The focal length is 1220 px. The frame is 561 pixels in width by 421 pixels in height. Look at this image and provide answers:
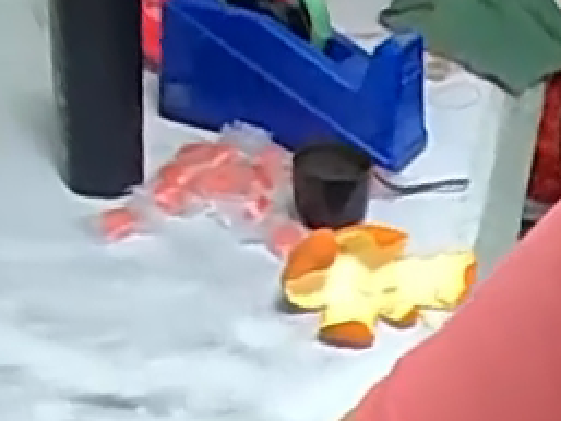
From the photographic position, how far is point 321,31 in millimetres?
888

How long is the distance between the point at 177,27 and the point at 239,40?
0.052 metres

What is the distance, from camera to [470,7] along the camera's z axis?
3.716ft

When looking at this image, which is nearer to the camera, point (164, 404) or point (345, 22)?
point (164, 404)

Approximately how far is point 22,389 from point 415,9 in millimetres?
663

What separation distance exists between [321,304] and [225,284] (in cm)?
6.6

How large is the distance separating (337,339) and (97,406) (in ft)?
0.459

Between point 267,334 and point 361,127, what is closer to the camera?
point 267,334

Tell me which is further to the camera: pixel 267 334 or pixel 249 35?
pixel 249 35

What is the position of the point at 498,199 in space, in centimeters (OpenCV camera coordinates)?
(16.3, -0.8, 90.4)

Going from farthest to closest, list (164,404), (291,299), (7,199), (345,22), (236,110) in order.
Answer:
1. (345,22)
2. (236,110)
3. (7,199)
4. (291,299)
5. (164,404)

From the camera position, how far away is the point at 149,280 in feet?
2.424

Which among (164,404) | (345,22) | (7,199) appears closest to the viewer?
(164,404)

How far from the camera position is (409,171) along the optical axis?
86.6 centimetres

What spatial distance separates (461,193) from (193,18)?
232 mm

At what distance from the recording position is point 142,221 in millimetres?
792

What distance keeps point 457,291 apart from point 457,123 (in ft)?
0.838

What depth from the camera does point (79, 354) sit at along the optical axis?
679 millimetres

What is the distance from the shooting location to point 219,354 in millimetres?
683

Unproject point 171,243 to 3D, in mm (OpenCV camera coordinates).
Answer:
(-69, 21, 782)

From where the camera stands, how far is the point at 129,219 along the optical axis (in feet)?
2.608

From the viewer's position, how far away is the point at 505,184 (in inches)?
36.09

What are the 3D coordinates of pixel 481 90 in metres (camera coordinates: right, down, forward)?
(0.167, -0.100, 1.007)
